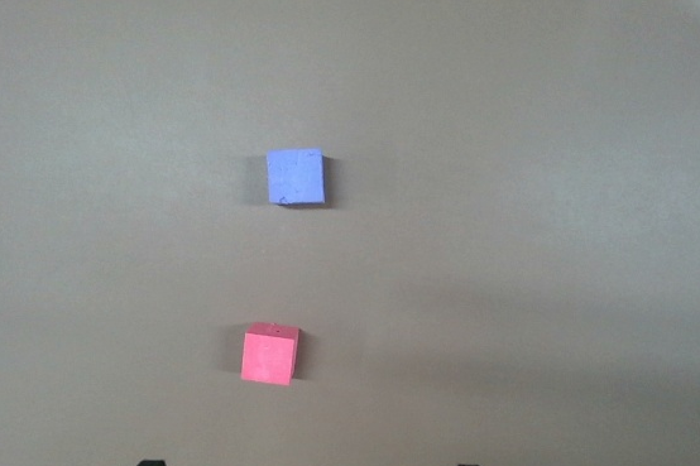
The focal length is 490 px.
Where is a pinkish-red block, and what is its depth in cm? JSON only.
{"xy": [269, 342], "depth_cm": 59.0}
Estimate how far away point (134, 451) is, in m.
0.674
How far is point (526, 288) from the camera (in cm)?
63.4
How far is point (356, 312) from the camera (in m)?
0.640
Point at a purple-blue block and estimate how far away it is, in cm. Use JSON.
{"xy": [295, 168], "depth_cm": 55.4}
